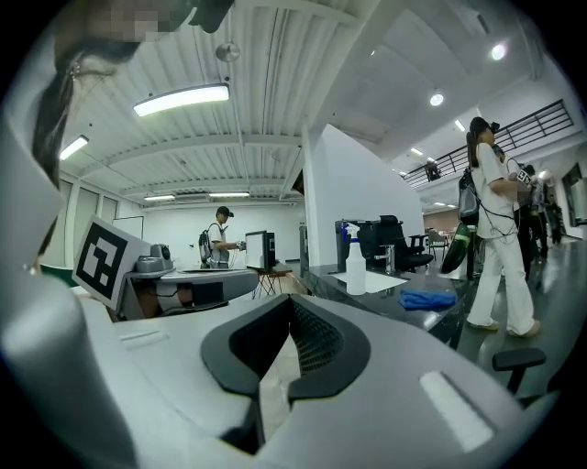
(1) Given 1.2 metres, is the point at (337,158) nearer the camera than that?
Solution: no
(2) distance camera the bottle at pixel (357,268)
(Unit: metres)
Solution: 0.50 metres
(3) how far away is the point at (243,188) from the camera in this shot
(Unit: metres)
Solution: 3.79 metres
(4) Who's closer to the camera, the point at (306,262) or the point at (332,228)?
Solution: the point at (332,228)
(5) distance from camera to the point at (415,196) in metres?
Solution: 3.43 metres
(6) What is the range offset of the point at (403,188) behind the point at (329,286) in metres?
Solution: 2.58 metres
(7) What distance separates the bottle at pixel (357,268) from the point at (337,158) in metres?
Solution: 2.79 metres
